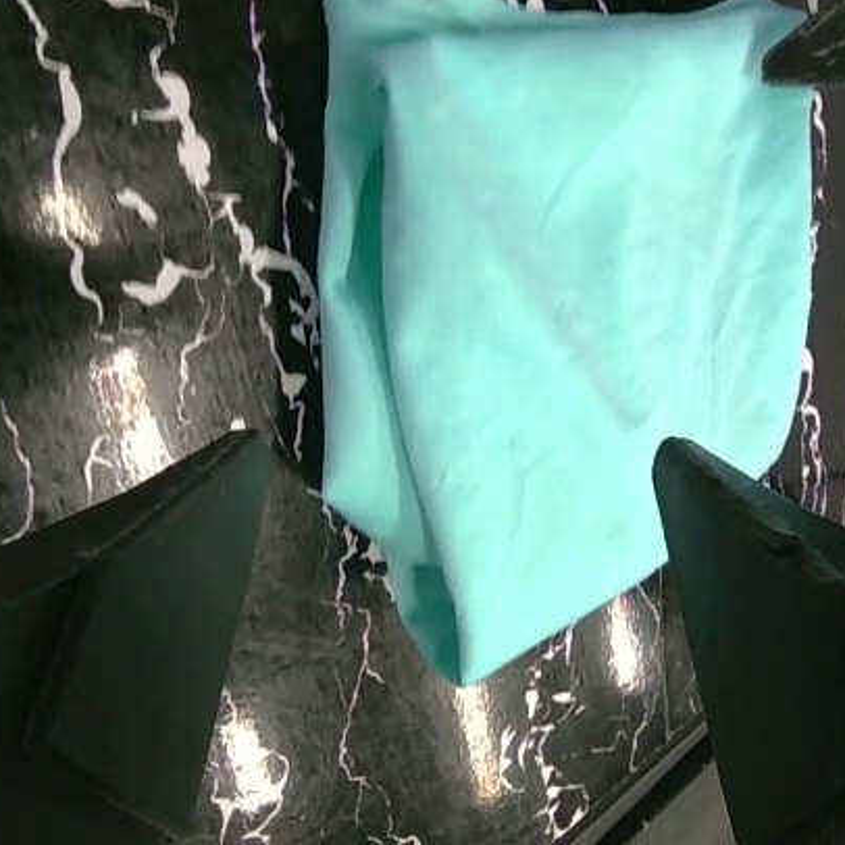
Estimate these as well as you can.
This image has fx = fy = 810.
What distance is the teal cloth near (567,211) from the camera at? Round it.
About 26 cm.

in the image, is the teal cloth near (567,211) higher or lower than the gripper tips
Higher.

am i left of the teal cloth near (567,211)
Yes.

